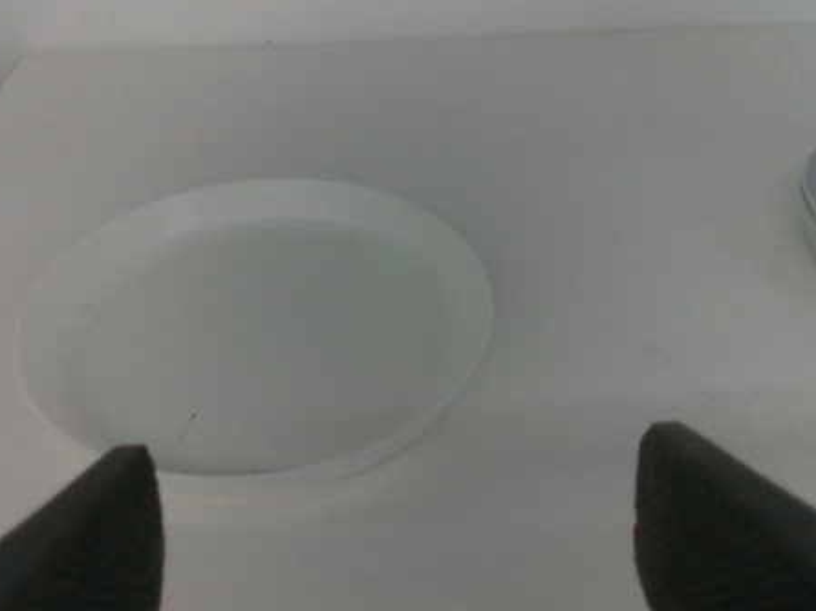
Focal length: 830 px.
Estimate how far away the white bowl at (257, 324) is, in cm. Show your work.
True size ≈ 18.6 cm
Edges: (26, 308), (486, 346)
Apparent size = √((486 − 26)² + (346 − 308)²) = 462 px
Depth = focal length × true size ÷ apparent size = 830 × 18.6 ÷ 462 = 33.4 cm
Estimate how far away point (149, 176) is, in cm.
45.8
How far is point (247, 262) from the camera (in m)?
0.38
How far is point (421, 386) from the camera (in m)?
0.32
